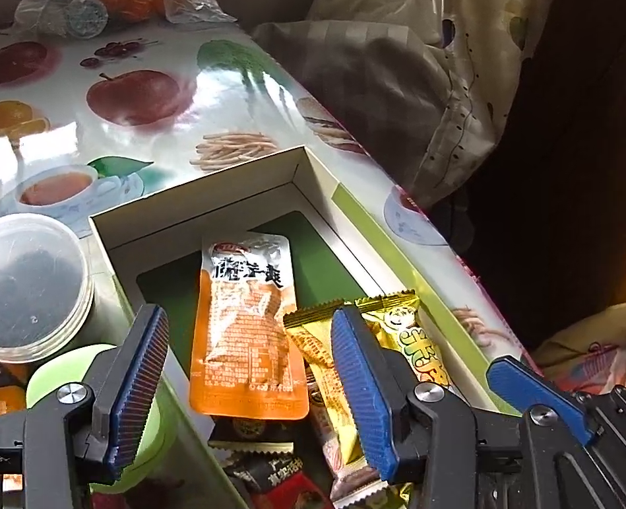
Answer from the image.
Can you tell if the point at (499, 65) is more than 30 inches away from the camera?
A: Yes B: No
B
What is the true 3D distance from the point at (477, 115) to the point at (188, 268)?
A: 10 inches B: 20 inches
B
Not the pixel distance, the real one: how far is the point at (117, 352) from the point at (499, 65)?
A: 10 inches B: 16 inches C: 38 inches D: 24 inches
D
